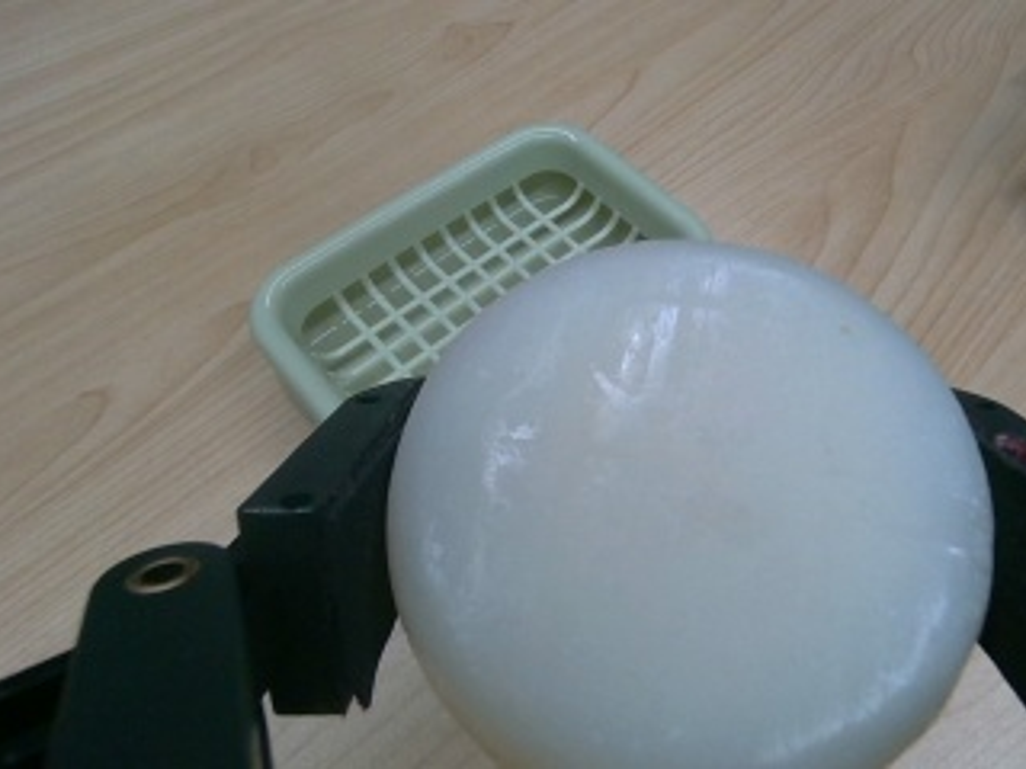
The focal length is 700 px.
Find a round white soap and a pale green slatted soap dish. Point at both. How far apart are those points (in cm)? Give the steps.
Round white soap: at (687, 514), depth ≈ 6.7 cm
Pale green slatted soap dish: at (399, 273), depth ≈ 21.6 cm
Gap in the image plane ≈ 8.5 cm
Depth gap = 21.6 - 6.7 = 14.9 cm
Distance = √(gap in the image plane² + depth gap²) = √(8.5² + 14.9²) = 17.2 cm
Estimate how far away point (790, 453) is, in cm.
6.9
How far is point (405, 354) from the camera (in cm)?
20.7
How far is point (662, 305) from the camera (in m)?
0.077
